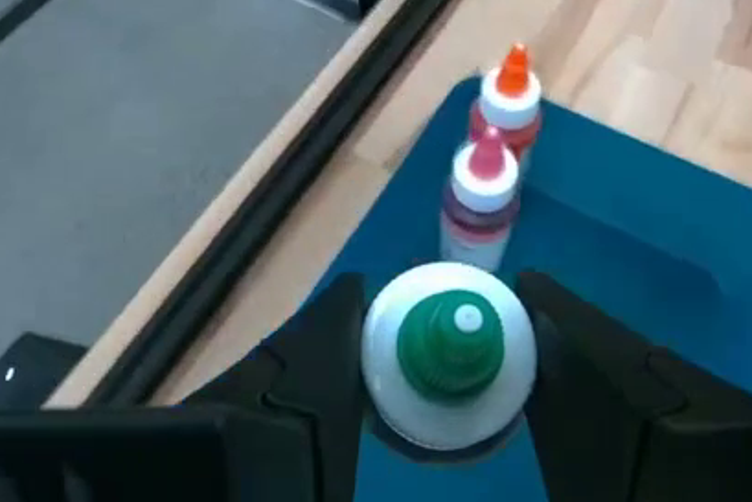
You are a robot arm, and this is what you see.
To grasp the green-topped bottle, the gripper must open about 2.5cm.
